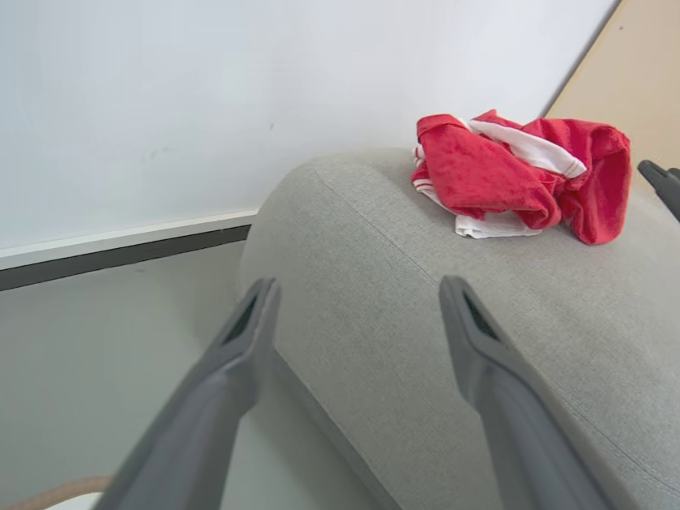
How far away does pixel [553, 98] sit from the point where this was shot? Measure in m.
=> roughly 1.466 meters
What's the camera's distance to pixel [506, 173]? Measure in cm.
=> roughly 39.9 centimeters
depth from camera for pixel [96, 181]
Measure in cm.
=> roughly 56.0 centimeters
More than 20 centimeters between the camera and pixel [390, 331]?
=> yes
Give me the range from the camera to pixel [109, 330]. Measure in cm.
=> roughly 58.0 centimeters
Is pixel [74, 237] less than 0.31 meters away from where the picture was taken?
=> no
